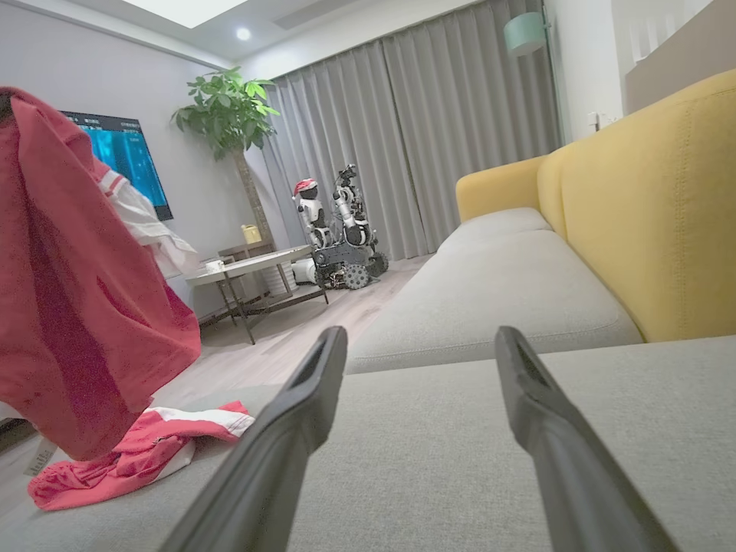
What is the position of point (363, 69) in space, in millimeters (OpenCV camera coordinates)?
(-25, -1943, 3750)

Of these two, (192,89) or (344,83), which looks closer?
(192,89)

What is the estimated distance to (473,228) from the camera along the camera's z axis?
2149 millimetres

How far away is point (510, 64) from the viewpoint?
10.726 feet

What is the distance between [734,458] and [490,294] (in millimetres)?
580

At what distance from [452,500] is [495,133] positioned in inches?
143.58

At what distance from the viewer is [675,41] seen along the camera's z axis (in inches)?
39.64

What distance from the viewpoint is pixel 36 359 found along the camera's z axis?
0.293 metres

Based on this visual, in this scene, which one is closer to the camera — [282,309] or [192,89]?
[282,309]

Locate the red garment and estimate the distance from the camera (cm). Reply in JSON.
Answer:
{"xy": [54, 306], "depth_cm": 31.4}

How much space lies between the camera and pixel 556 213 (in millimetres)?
1612

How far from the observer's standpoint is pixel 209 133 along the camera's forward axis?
11.327ft

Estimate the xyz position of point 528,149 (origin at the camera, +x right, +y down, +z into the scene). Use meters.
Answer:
(1.445, -1.137, 3.342)

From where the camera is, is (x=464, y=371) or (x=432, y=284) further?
(x=432, y=284)

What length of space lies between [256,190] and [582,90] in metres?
2.806

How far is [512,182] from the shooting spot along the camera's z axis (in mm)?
2651

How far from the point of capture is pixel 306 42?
12.574 feet

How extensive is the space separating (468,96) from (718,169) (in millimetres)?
3388
